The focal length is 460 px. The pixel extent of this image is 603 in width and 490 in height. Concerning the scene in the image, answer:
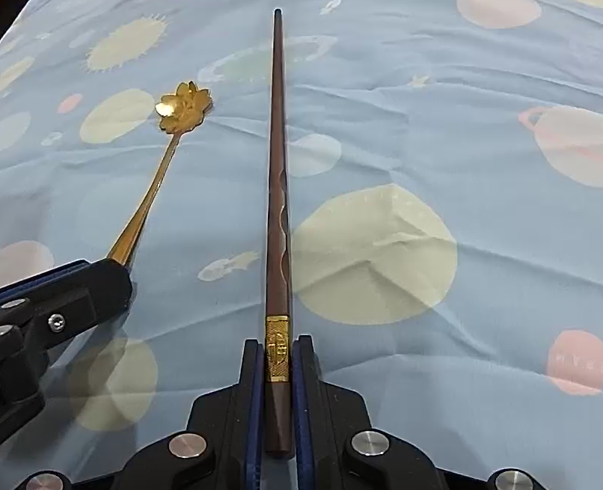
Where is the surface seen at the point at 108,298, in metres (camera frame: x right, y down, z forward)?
(-0.063, 0.018, 0.141)

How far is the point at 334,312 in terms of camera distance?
13.3cm

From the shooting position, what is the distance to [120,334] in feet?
0.480

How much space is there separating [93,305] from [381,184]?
0.103 metres

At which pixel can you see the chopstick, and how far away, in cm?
[278, 188], 16.3 cm

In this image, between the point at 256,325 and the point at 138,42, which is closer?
the point at 256,325

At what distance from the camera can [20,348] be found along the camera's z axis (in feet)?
0.314

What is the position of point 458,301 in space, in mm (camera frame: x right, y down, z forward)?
(45, 16, 126)

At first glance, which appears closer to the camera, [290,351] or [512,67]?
[290,351]

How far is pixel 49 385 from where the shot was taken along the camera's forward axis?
14.0 cm

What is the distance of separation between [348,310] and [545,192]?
0.078 metres

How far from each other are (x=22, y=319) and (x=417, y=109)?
157 millimetres

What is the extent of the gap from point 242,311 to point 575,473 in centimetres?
10.7

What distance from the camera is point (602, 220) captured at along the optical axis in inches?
5.05

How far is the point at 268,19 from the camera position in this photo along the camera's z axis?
25.2 cm

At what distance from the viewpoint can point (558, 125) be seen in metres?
0.155

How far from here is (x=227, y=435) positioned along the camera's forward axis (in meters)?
0.083

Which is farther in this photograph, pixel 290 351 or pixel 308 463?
pixel 290 351
